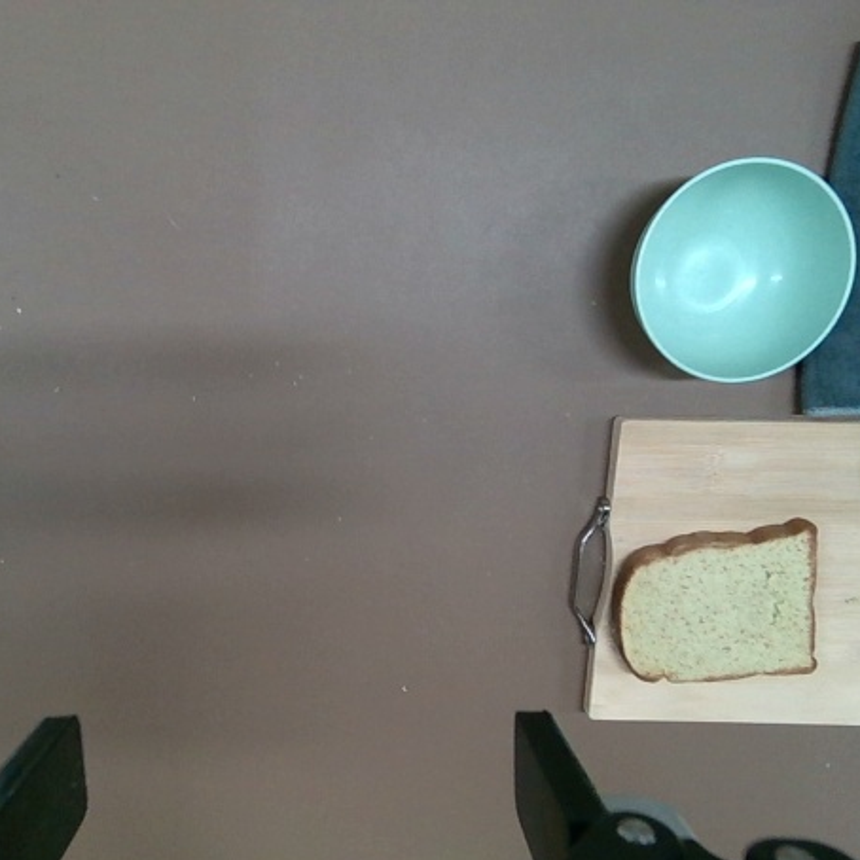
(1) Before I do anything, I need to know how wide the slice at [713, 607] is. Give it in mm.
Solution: roughly 139 mm
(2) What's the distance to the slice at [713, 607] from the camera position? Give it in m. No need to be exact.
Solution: Somewhere near 0.52 m.
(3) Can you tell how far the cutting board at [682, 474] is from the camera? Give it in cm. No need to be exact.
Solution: I'd say 52 cm.
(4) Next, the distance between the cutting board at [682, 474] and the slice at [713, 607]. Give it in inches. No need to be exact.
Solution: Straight line: 4 in.
